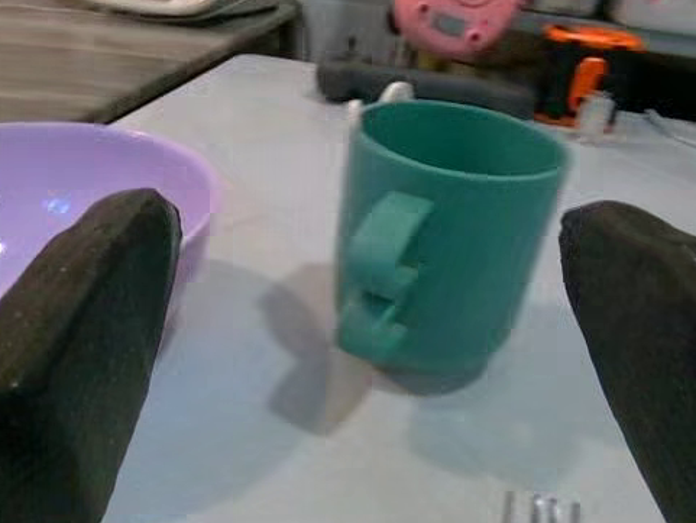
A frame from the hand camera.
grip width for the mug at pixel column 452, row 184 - 69 mm
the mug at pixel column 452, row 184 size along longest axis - 110 mm
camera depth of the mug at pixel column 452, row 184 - 179 mm
